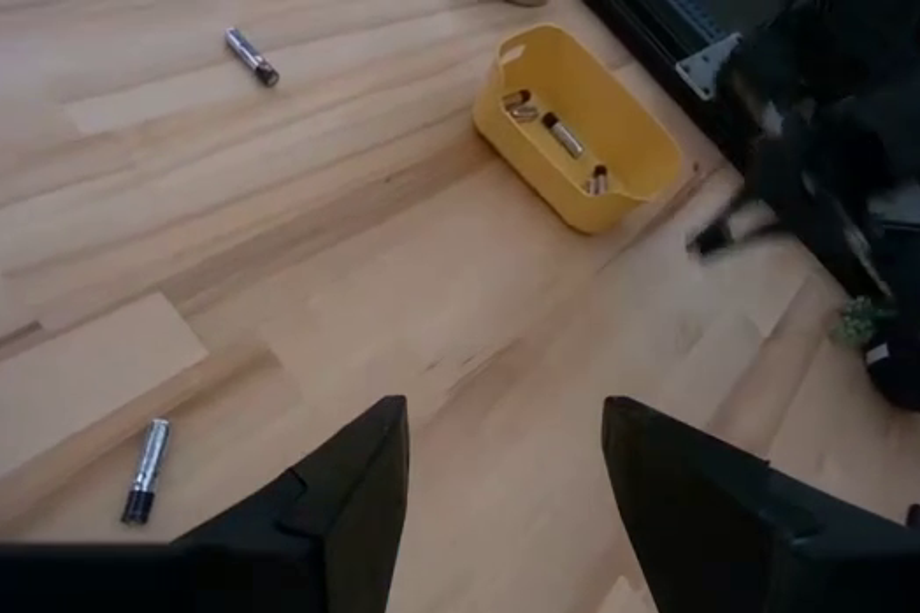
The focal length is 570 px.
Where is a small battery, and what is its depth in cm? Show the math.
Pixel: (143, 490)
Edges: (133, 523), (164, 421)
Size in the image = sqrt((164 - 133)**2 + (523 - 421)**2) = 107 px
Actual size ~ 4.3 cm
Depth = focal length * actual size / size in the image = 570 * 4.3 / 107 = 22.9 cm
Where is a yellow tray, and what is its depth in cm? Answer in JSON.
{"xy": [548, 67], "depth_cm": 46.0}
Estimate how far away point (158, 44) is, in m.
0.344
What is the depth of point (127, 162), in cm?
30.3
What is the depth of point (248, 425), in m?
0.271
